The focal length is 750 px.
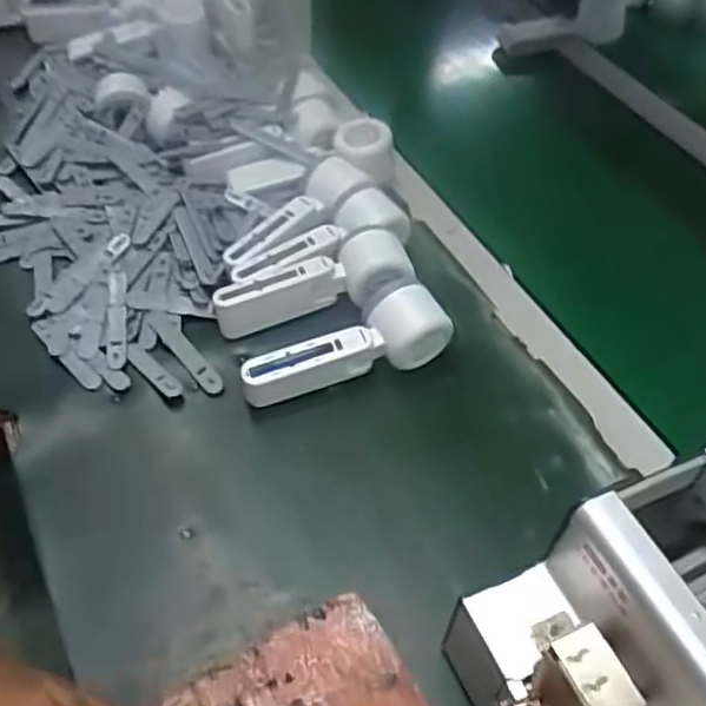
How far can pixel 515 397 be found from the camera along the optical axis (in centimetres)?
58.9

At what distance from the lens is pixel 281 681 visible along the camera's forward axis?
41.7cm

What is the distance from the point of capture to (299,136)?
76.0 cm

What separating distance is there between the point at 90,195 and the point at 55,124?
14.1 cm

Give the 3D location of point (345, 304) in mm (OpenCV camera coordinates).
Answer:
(-6, -40, 629)

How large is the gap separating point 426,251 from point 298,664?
1.311 feet

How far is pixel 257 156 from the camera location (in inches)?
29.25

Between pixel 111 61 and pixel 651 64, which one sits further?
pixel 651 64

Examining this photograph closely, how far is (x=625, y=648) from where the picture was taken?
39.7 centimetres

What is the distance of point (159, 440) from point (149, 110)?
372mm

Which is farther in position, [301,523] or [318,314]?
[318,314]

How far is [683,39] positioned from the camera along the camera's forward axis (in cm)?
112.3

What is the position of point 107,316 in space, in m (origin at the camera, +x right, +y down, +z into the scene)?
(-0.202, -0.030, 0.620)

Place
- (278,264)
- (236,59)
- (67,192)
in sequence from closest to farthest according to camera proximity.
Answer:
(278,264)
(67,192)
(236,59)

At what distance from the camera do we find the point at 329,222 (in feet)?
2.174

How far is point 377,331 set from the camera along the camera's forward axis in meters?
0.582

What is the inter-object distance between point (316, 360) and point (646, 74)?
879mm

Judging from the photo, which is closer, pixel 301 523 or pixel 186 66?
pixel 301 523

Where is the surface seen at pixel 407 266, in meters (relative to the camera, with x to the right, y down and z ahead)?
(0.044, -0.070, 0.612)

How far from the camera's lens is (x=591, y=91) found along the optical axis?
43.33 inches

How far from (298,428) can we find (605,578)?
267 millimetres

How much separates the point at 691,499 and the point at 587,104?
850mm

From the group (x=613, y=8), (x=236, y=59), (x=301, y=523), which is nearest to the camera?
(x=301, y=523)
